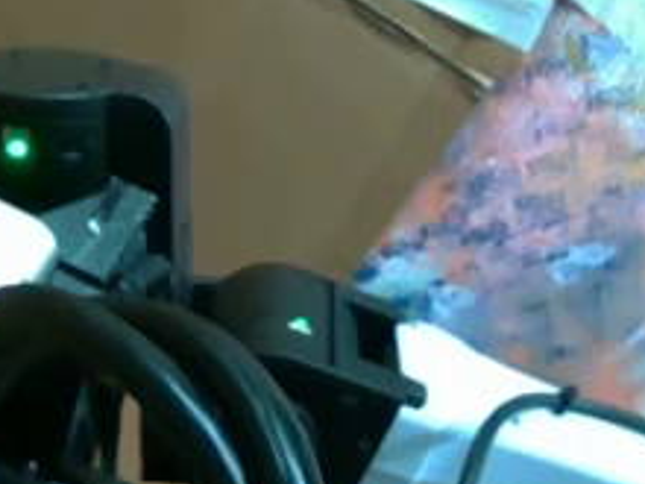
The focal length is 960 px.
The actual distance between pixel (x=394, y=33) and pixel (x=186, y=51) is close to 17.5 cm.
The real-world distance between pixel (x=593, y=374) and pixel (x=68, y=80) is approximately 79.5 cm.
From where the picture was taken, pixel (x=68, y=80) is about 27.0 cm away.
